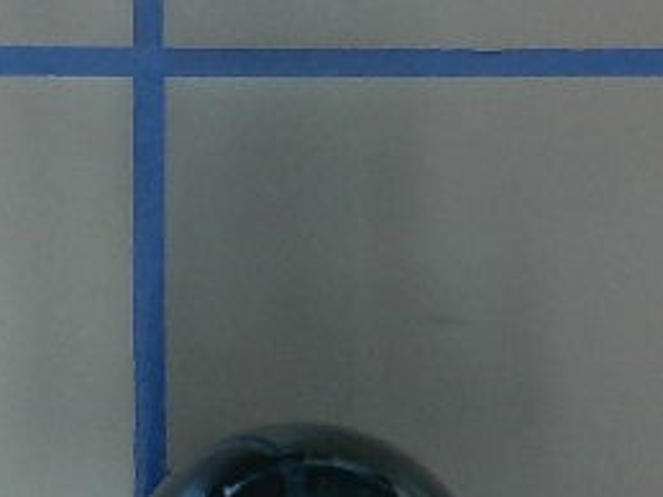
What is the distance between the camera and the spot at pixel [648, 175]?
about 0.397 meters
For this image, determine the depth of the spot at pixel [119, 213].
about 0.373 meters
Distance of the spot at pixel [188, 331] from the lens?
about 0.370 meters
For this image, determine the depth of the spot at pixel [549, 126].
about 0.395 meters
How far away from the viewer does the spot at pixel [408, 221] sit?
about 0.385 meters
Checking: how far is the spot at pixel [469, 331] from my camera right now?
about 0.382 meters
